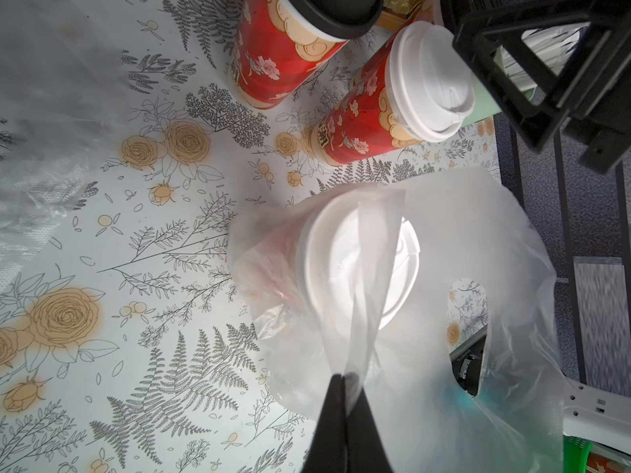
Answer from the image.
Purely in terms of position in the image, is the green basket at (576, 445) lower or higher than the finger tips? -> lower
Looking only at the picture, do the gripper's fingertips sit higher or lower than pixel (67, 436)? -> higher
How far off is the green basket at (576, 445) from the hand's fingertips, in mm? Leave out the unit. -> 433
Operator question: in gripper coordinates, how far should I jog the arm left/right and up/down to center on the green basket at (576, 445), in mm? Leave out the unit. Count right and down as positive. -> [298, 289]
